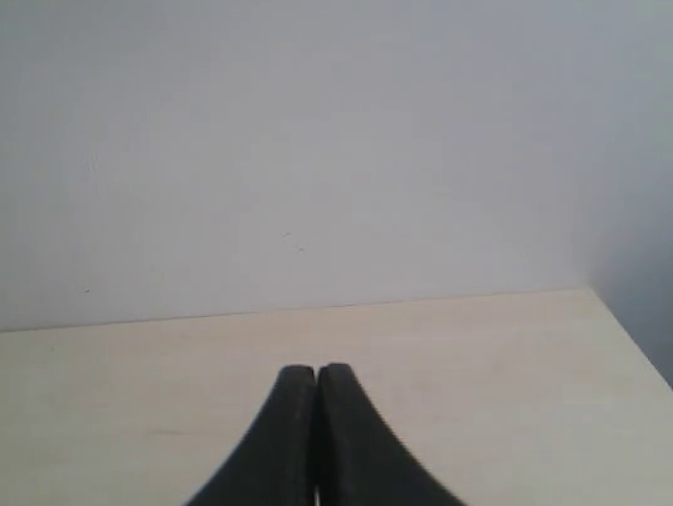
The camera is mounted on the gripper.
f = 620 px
the point at <9, 174> z distance from camera - 53.6 cm
greater camera distance (the point at <506, 394>, the point at <462, 271>) - the point at <462, 271>
farther target (the point at <383, 300>, the point at <237, 215>) - the point at <383, 300>
the point at <578, 473> depth from viewpoint - 53.9 cm
